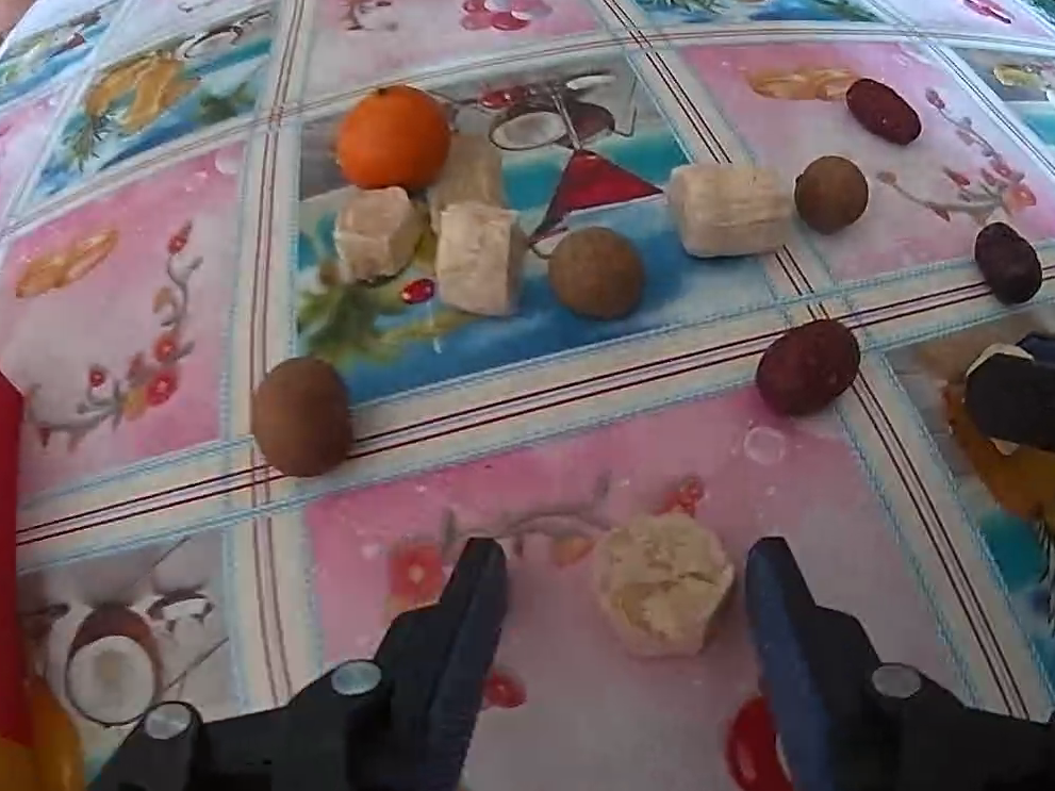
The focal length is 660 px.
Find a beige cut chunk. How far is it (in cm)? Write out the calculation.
Location: (661, 573)
Opposite edges: (596, 593), (733, 578)
Apparent span = sqrt((733 - 596)**2 + (593 - 578)**2) = 138 px
Real span ~ 2.4 cm
Depth = focal length * real span / apparent span = 660 * 2.4 / 138 = 11.5 cm
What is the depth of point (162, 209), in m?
0.18
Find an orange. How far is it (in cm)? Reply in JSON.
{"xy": [395, 141], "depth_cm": 16.4}
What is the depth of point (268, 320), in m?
0.16
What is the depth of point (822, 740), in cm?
7.0
